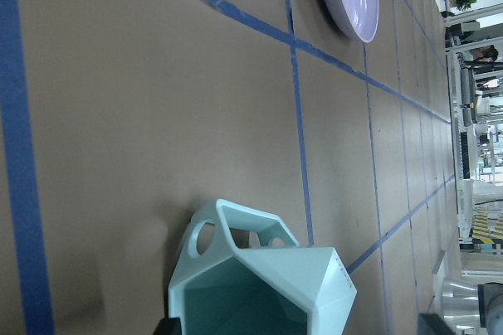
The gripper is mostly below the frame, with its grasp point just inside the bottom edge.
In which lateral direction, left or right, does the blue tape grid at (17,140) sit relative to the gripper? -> left
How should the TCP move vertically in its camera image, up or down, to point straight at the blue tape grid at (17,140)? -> up
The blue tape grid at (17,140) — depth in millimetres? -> 139
